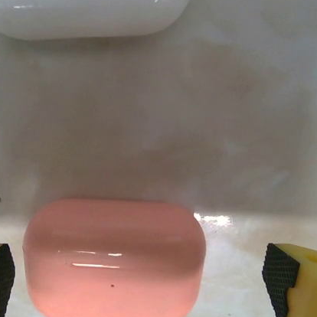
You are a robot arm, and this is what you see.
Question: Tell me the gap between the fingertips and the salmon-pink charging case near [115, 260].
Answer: 0.4 inches

